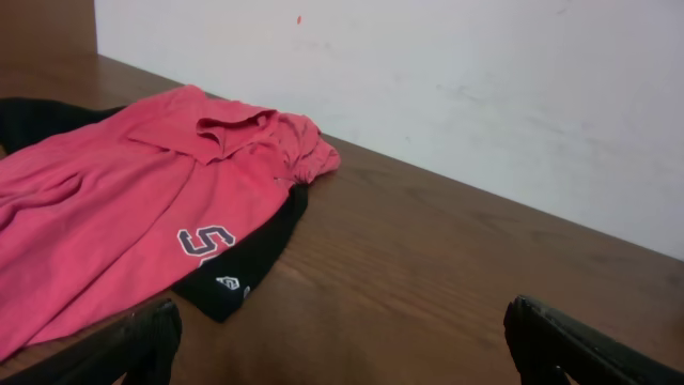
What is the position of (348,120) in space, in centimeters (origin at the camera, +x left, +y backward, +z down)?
(-0.7, -61.6, -12.9)

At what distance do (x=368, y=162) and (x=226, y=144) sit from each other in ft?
0.80

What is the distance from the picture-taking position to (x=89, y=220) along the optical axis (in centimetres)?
26.8

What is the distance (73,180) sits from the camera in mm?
300

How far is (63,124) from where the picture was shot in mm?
391

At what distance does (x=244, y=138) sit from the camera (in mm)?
441

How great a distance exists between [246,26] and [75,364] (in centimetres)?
61.2

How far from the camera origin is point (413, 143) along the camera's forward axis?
61.5 centimetres

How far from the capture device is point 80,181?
30.3 cm

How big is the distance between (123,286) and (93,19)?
1.972ft

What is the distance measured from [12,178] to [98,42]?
0.48m

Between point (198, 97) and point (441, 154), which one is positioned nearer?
point (198, 97)

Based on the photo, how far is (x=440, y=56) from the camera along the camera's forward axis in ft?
1.78

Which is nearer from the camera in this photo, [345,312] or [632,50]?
[345,312]

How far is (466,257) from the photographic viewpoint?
438mm

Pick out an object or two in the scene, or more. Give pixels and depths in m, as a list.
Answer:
- red shirt (119, 203): 0.294 m
- black garment (241, 262): 0.311 m

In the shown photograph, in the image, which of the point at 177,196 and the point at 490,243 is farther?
the point at 490,243

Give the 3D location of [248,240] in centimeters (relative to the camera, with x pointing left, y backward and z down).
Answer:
(9.4, -33.6, 4.6)
